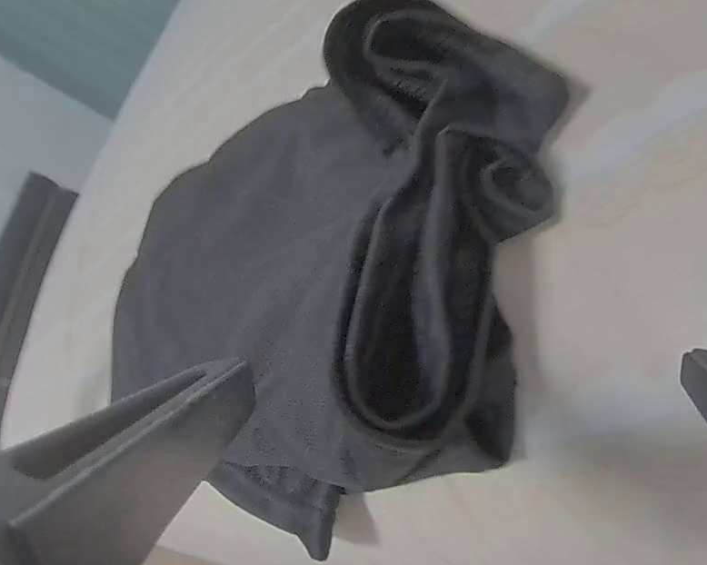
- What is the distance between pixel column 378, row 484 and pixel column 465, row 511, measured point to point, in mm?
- Around 28 millimeters, point to point.
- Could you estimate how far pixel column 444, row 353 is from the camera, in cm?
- The depth is 13.5 centimeters.
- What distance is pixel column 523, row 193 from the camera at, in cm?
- Depth: 14.3 centimeters.
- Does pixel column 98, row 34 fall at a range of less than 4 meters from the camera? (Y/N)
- Y.
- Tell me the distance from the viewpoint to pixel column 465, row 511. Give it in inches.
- I'd say 5.8 inches.
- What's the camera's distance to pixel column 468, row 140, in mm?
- Its depth is about 144 millimeters.
